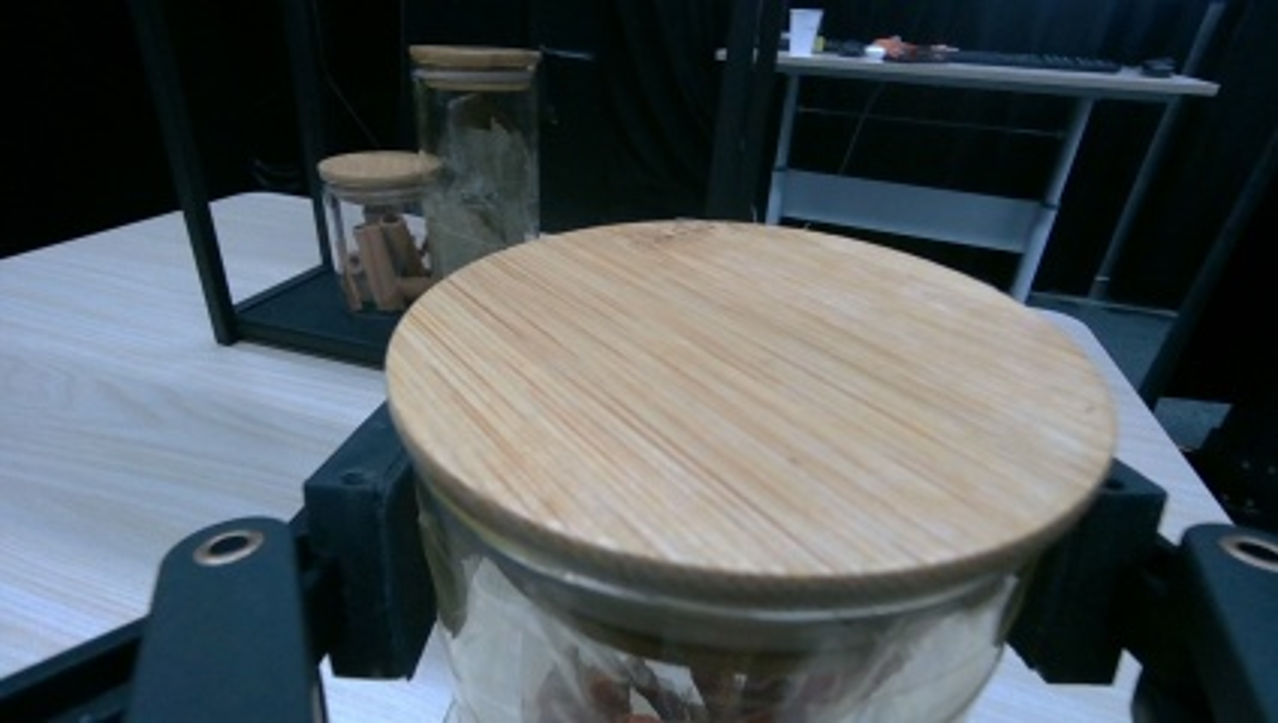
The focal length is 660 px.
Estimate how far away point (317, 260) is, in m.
0.53
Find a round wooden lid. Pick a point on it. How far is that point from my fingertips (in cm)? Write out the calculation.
Where the fingertips would meet: pixel (689, 399), depth: about 11.2 cm
Round wooden lid: pixel (730, 414), depth: about 6.4 cm
Forward = object depth - fingertip depth = 6.4 - 11.2 = -4.8 cm
Right of the fingertips: about 0.0 cm
Down from the fingertips: about -0.1 cm
Distance = sqrt(forward^2 + right^2 + down^2) = sqrt((-4.8)^2 + 0.0^2 + (-0.1)^2) = 4.8 cm
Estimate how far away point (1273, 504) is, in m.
1.18
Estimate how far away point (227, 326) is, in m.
0.39
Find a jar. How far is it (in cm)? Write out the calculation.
Pixel: (378, 179)
Opposite edges: (376, 152), (376, 308)
Apparent size = 308 - 152 = 156 px
Real size: about 9.3 cm
Depth = focal length * real size / apparent size = 660 * 9.3 / 156 = 39.3 cm
